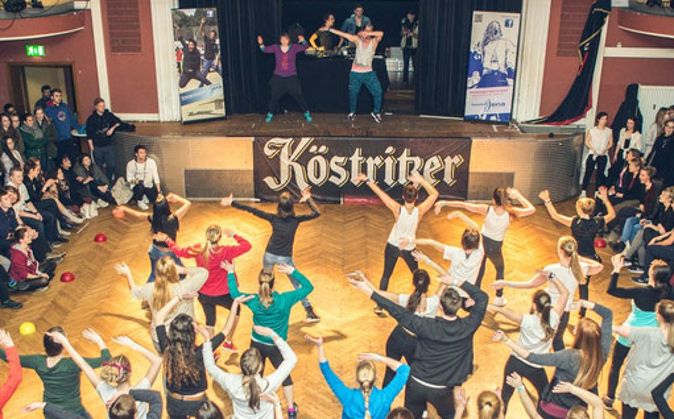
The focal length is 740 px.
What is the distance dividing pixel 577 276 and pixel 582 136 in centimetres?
572

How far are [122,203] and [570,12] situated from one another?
23.9 ft

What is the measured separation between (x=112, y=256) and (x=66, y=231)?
1075mm

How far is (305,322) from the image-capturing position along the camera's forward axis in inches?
298

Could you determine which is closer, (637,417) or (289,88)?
(637,417)

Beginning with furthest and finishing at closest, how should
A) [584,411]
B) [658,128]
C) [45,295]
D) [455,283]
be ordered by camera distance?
[658,128]
[45,295]
[455,283]
[584,411]

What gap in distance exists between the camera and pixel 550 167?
36.0 feet

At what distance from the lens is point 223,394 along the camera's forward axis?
6324 millimetres

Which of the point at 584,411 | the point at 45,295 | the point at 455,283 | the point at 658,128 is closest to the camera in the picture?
the point at 584,411

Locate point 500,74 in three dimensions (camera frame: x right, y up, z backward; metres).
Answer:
(2.53, 2.09, -11.71)

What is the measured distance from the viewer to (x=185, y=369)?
466cm

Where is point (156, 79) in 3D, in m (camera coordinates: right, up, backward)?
(-2.91, 2.08, -12.05)

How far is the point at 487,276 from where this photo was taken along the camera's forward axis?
26.2ft

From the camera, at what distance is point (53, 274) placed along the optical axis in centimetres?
853

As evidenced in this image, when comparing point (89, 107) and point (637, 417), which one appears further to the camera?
point (89, 107)

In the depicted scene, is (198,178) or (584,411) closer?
(584,411)

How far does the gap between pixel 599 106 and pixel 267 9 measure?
5440 millimetres

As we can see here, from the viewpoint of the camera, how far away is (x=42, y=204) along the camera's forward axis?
9.12 metres

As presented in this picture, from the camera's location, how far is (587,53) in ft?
37.8

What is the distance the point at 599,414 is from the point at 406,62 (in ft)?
34.5

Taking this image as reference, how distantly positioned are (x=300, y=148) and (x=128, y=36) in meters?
3.49

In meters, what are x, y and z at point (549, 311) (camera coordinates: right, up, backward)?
(1.41, -0.68, -4.95)

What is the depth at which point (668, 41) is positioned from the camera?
37.6ft
